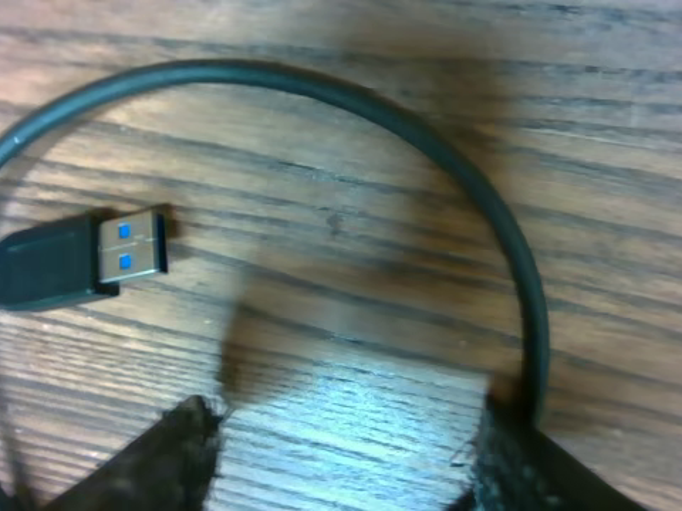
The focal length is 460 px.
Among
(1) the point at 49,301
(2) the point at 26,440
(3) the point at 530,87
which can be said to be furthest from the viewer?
(2) the point at 26,440

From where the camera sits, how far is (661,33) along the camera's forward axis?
0.068 metres

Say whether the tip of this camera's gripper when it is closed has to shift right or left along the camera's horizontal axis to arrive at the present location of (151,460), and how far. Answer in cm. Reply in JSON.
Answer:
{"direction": "left", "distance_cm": 2.9}

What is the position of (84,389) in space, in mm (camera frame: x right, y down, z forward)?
(-61, 32, 112)

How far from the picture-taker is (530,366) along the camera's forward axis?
0.295ft

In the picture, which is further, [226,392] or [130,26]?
[226,392]

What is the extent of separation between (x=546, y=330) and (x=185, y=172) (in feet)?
0.248

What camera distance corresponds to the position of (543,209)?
0.261 ft

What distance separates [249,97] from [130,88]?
2.3cm

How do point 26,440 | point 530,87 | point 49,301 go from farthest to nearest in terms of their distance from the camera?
point 26,440 > point 49,301 > point 530,87

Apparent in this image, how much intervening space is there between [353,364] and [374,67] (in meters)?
0.058

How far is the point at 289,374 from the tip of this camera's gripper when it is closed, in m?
0.017

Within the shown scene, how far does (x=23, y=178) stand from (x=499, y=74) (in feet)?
0.310

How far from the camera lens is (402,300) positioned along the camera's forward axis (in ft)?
0.296

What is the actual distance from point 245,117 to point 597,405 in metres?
0.088

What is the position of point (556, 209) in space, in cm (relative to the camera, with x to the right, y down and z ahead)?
(3.8, -0.8, 7.9)

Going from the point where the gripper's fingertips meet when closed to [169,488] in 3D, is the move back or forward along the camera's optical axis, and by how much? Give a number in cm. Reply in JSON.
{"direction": "back", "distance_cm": 2.6}

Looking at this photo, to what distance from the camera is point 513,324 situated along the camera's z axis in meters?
0.088

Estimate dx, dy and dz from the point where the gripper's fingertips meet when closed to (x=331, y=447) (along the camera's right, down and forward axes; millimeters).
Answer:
(-5, 9, 10)

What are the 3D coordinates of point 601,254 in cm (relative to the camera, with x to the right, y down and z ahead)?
(4.7, 0.0, 8.0)

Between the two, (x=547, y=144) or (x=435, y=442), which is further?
(x=435, y=442)

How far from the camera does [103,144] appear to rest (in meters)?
0.090

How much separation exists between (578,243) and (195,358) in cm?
8.2

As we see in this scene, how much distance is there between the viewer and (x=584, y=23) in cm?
6.9

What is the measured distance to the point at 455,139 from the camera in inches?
3.09

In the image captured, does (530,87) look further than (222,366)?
No

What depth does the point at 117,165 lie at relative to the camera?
0.299 feet
